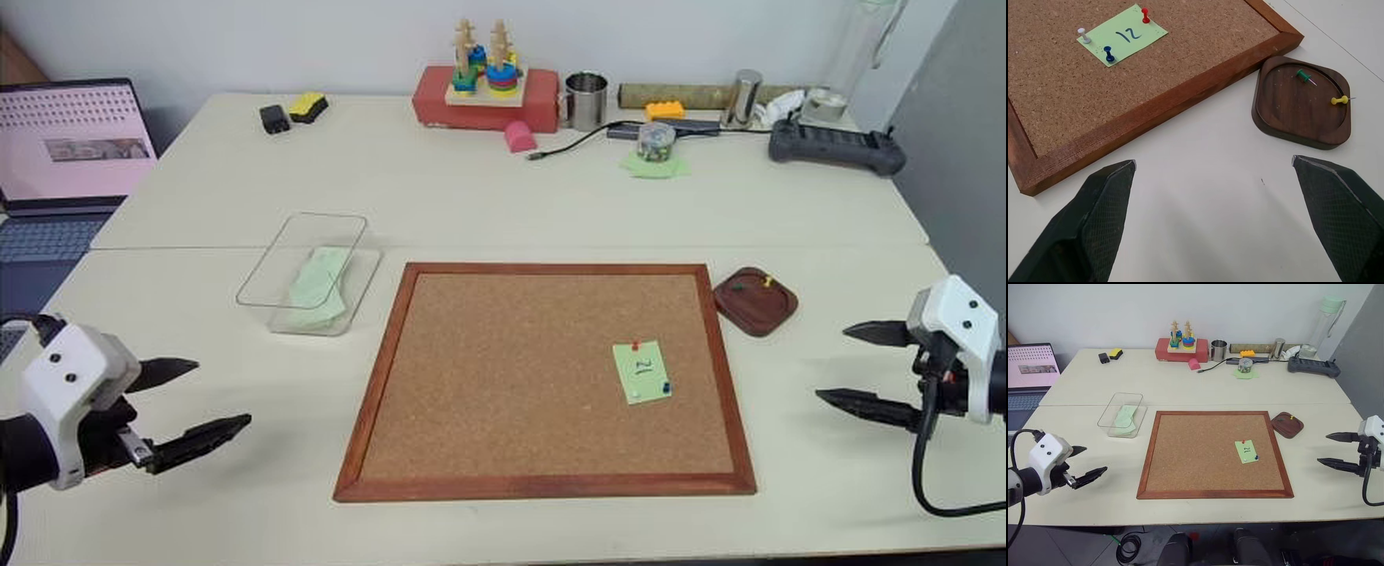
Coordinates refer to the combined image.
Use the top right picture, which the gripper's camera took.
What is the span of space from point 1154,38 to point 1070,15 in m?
0.091

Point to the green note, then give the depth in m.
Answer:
[1123,39], 0.224 m

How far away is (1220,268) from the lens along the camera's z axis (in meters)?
0.153

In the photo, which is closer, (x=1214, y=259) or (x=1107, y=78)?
(x=1214, y=259)

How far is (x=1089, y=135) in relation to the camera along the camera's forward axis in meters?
0.178

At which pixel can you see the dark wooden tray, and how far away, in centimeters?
(1302, 112), 20.0 centimeters

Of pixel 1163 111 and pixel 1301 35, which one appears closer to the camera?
pixel 1163 111

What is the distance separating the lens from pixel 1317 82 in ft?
0.704

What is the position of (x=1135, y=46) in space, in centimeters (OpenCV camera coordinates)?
(-5.4, -9.2, 22.1)

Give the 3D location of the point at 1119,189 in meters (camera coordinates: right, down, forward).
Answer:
(-0.026, 0.017, 0.082)

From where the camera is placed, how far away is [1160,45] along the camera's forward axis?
22.5cm

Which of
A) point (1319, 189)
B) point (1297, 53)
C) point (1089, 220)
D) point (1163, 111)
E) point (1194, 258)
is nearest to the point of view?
point (1089, 220)

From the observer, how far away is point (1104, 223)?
68mm

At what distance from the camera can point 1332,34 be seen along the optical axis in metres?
0.268

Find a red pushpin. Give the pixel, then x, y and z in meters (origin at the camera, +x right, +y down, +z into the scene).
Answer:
(1146, 14), at (-0.045, -0.126, 0.226)

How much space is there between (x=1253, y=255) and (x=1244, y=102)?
0.128m

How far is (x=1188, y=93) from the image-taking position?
0.638 ft

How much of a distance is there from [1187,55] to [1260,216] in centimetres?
15.9

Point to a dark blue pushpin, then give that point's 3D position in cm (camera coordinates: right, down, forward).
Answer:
(1109,54), at (-7.5, -7.9, 20.7)

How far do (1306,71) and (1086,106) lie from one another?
0.670ft

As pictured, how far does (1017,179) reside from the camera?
0.160m
